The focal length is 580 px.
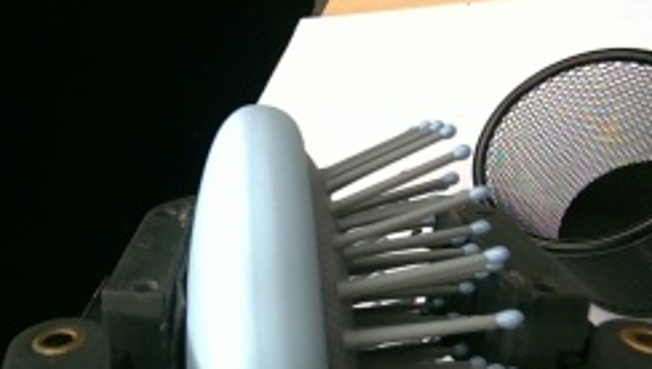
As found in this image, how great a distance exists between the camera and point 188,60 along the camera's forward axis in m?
1.318

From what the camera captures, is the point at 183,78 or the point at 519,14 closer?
the point at 519,14

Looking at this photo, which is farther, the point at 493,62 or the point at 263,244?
the point at 493,62

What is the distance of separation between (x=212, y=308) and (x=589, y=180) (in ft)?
0.982

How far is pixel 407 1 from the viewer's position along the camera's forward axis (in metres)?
0.548

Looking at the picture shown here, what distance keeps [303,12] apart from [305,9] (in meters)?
0.018

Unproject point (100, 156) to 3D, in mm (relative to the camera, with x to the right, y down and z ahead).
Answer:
(-469, -58, 1166)

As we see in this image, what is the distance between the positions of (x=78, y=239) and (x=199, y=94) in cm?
43.4

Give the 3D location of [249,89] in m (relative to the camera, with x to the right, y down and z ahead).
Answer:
(-0.197, -0.241, 1.477)

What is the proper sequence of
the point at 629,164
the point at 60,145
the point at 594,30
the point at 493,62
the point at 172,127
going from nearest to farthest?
the point at 629,164 → the point at 594,30 → the point at 493,62 → the point at 60,145 → the point at 172,127

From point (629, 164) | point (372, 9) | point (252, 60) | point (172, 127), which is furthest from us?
point (252, 60)

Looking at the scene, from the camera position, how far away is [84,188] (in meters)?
1.146

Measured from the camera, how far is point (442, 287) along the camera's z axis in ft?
0.266

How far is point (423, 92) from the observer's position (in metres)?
0.451

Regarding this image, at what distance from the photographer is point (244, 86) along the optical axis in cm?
146.0

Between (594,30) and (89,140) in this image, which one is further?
(89,140)

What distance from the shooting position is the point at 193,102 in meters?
1.340

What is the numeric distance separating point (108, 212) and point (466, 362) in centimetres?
121.6

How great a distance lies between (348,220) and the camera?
0.091 meters

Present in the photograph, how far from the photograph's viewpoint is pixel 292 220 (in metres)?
0.073

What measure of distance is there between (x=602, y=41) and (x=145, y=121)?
3.410 feet

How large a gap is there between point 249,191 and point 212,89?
4.445 ft

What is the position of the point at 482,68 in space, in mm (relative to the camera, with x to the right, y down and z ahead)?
(109, -82, 426)
